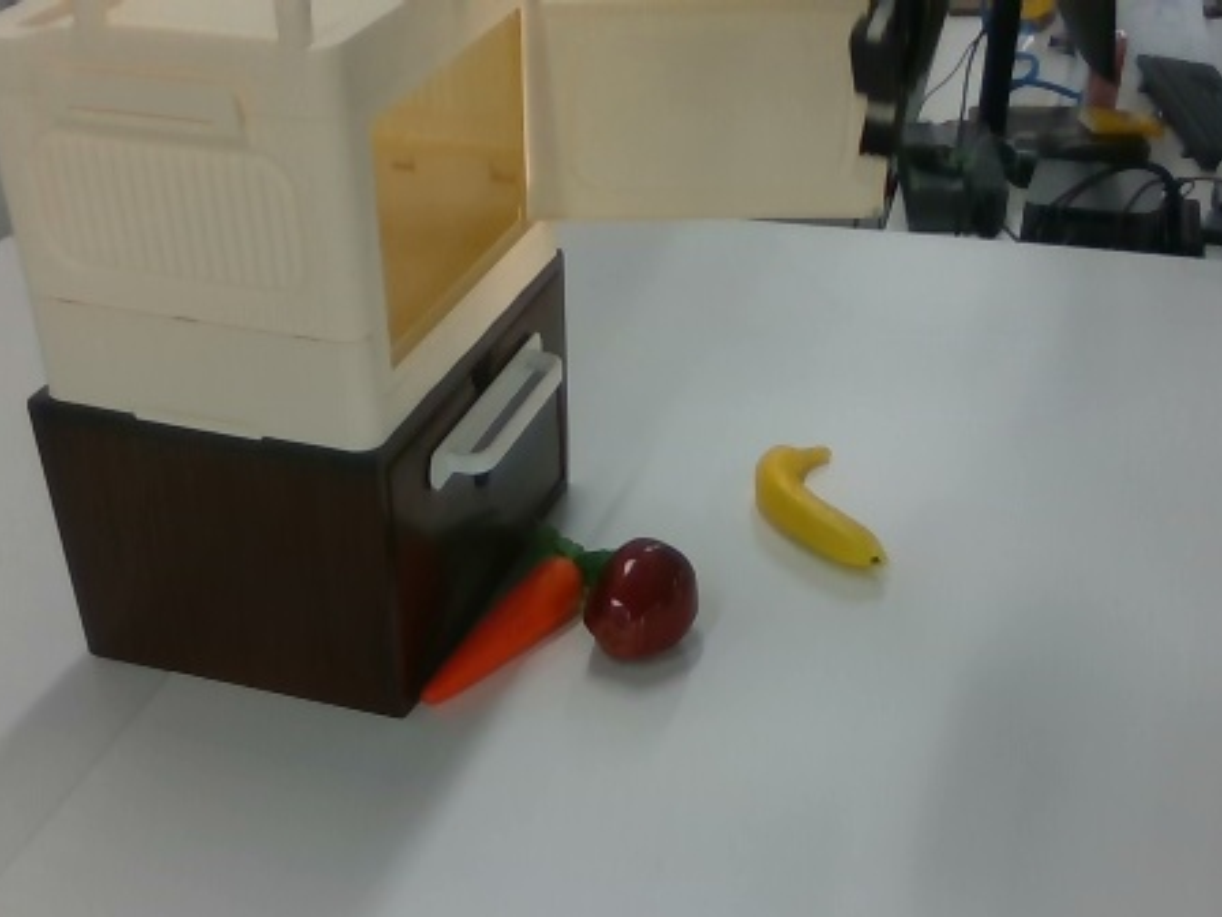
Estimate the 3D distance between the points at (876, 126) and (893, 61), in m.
0.07
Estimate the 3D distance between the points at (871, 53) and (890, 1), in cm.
3.1
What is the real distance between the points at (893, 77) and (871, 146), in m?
0.07
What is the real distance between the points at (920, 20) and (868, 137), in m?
0.08
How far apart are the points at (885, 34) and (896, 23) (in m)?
0.02
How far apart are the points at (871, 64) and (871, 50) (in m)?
0.02
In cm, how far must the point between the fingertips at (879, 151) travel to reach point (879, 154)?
0.8
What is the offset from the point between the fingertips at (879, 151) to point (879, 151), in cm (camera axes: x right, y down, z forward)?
-0.3, 0.4, -1.3
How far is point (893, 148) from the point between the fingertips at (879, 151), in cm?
1.4
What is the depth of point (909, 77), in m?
1.02
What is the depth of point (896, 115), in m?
1.03
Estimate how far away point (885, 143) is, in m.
1.04
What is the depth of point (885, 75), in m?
0.98
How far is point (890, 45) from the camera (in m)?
0.96
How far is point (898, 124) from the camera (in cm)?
103.8
